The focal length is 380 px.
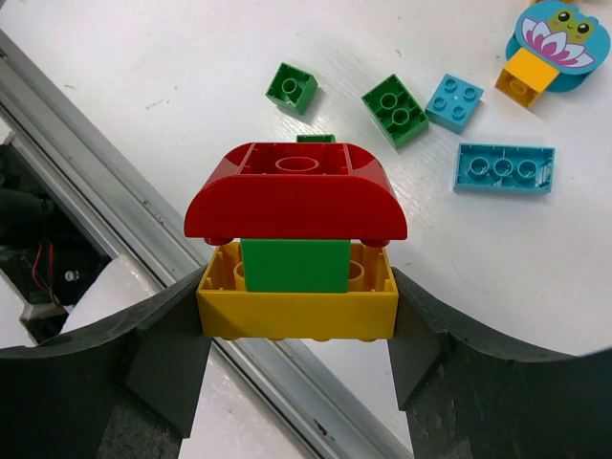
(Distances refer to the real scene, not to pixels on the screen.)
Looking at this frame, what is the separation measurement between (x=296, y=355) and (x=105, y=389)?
0.27 m

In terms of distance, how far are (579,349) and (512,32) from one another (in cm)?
24.6

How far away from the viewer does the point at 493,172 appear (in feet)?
0.89

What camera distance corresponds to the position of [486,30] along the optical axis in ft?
0.98

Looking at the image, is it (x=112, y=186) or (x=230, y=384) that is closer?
(x=230, y=384)

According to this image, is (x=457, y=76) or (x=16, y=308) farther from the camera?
(x=16, y=308)

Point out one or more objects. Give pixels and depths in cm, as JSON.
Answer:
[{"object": "yellow brick", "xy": [296, 314], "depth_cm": 11.8}, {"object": "yellow cube", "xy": [521, 81], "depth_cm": 26.1}, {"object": "red arch", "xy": [295, 191], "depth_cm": 9.8}, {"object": "green block", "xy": [295, 266], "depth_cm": 11.0}]

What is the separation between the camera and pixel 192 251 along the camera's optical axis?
360 mm

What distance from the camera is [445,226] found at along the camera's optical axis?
0.973 ft

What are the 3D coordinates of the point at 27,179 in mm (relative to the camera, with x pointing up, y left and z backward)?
(52, 316, -408)

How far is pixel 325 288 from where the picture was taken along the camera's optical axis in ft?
0.38

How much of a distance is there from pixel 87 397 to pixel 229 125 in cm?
31.9

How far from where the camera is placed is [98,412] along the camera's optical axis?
67 mm

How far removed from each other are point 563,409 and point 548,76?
0.28m

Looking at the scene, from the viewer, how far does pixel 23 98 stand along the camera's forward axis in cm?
43.8

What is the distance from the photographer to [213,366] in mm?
336

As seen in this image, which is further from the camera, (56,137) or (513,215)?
(56,137)

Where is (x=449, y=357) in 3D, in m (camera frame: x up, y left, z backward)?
(-0.027, -0.028, -0.076)
